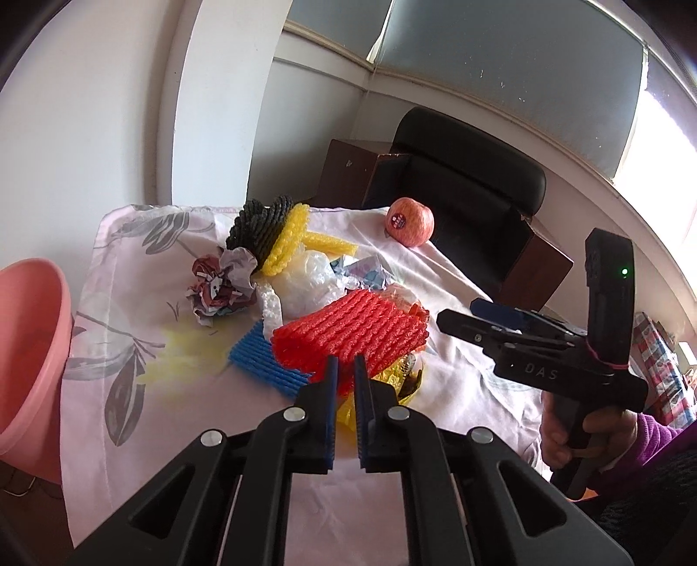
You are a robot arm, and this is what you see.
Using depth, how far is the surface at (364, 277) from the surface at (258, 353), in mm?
153mm
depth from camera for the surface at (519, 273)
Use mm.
719mm
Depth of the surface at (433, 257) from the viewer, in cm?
42.7cm
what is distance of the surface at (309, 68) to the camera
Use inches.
33.5in
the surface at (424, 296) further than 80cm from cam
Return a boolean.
false
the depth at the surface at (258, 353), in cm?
19.4cm
